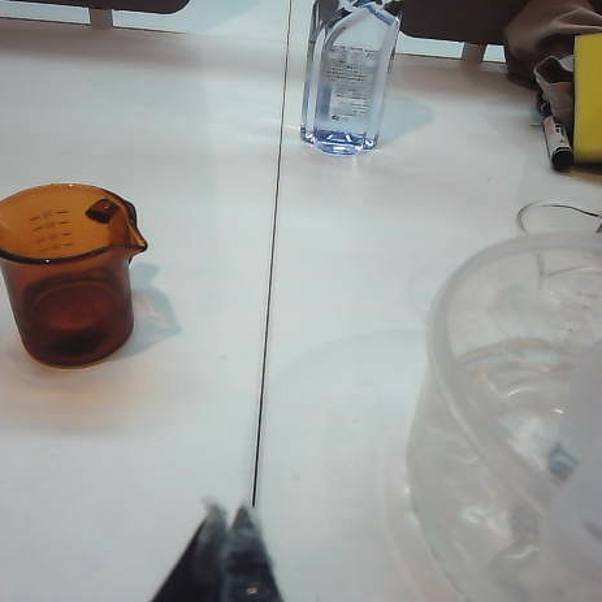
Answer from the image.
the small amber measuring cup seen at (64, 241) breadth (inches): 2.2
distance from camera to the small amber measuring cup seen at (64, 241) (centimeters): 27.3
